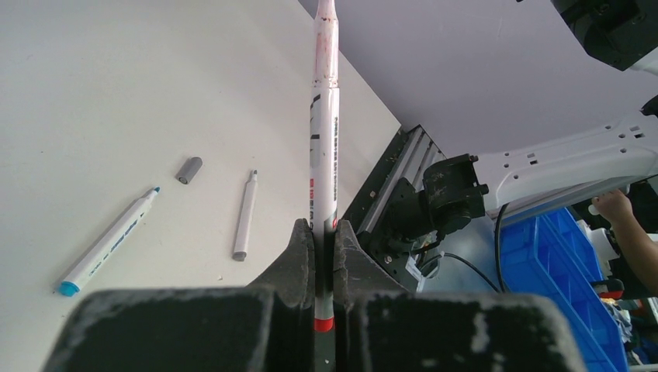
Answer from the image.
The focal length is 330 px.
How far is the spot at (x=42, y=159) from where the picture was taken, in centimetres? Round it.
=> 27 cm.
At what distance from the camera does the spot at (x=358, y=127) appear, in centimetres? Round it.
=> 60 cm.
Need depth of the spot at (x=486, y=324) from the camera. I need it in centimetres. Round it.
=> 3 cm.
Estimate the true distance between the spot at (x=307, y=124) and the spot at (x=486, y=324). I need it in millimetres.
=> 490 mm.
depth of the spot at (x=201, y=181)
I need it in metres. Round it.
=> 0.35 m.
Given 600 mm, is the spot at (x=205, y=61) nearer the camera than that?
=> Yes.
